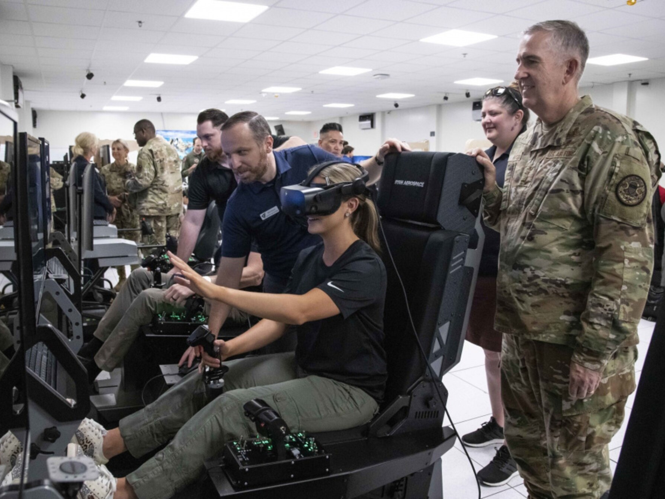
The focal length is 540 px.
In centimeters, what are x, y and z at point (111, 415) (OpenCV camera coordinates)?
(-100, 75, 246)

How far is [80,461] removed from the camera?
31.1 inches

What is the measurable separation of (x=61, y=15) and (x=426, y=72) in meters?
5.52

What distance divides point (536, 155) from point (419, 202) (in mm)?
368

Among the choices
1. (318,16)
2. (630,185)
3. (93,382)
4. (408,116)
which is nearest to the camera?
(630,185)

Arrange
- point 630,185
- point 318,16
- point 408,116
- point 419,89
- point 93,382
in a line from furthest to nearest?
point 408,116
point 419,89
point 318,16
point 93,382
point 630,185

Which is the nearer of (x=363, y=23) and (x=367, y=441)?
(x=367, y=441)

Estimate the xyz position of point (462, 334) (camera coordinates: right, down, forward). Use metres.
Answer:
(0.41, 0.27, 1.71)

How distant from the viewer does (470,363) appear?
11.5 feet

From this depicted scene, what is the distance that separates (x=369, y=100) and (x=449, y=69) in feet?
14.8

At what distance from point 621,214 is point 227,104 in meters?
13.6

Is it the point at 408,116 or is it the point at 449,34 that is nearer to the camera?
the point at 449,34

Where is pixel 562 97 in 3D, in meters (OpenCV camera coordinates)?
(0.63, -0.42, 1.49)

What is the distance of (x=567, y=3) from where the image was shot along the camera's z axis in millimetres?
5035

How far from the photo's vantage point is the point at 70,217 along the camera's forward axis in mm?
3607

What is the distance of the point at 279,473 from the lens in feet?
4.26

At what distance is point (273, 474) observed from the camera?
50.8 inches

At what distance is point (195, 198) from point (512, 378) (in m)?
2.10

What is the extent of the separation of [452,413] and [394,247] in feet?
4.47

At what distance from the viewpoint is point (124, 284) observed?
303 centimetres

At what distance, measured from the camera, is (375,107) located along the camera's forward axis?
14.6 metres

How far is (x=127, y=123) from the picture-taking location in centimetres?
1636
